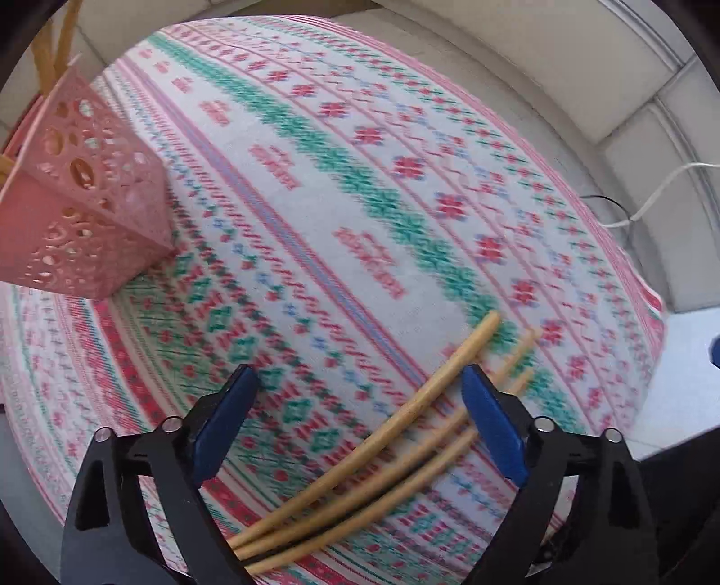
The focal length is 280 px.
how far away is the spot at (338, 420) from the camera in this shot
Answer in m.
Approximately 0.111 metres.
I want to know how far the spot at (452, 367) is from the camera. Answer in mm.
That's 112 millimetres.
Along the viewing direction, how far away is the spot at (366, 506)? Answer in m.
It's 0.104 metres away.
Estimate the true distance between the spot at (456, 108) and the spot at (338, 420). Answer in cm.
That's roughly 18.5 centimetres.
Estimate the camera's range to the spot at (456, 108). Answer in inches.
5.4 inches, roughly.
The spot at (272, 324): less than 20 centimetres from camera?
Yes.
